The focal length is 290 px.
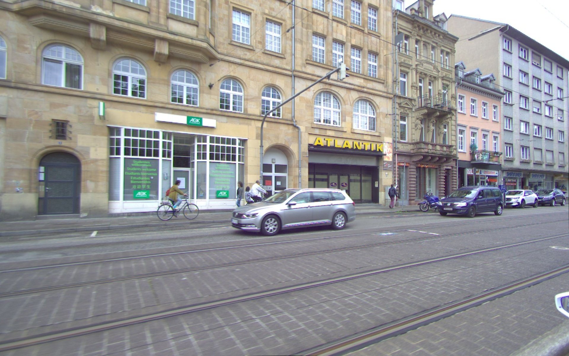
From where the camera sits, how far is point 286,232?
30.7ft

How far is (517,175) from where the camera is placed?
40.1 meters

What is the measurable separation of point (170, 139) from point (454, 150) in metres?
25.3

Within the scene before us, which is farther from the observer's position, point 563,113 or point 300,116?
point 563,113

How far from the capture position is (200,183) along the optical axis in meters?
15.8

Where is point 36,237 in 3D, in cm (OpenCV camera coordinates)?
(-740, 164, 862)

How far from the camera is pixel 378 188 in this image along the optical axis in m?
22.8

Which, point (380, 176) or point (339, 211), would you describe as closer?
point (339, 211)

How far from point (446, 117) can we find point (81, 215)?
28.9m

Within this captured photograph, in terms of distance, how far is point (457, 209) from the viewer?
50.8 feet

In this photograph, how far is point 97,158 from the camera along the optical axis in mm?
13287

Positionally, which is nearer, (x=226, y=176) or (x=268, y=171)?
(x=226, y=176)

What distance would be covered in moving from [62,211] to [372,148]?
19.2m

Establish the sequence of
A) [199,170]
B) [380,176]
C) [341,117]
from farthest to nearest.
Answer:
[380,176]
[341,117]
[199,170]

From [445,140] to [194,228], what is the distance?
25.6 m

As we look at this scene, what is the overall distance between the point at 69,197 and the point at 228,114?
8.43 meters

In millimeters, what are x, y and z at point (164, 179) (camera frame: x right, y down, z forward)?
(-6231, -36, 14942)

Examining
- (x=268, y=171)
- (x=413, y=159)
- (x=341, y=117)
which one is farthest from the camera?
(x=413, y=159)

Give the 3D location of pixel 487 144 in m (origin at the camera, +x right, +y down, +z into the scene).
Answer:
(21.49, -3.61, 31.24)

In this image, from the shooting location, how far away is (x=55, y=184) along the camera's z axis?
42.0 ft

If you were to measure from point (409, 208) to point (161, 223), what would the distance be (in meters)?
15.8

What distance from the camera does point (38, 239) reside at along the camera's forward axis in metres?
8.21

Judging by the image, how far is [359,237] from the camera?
779 centimetres
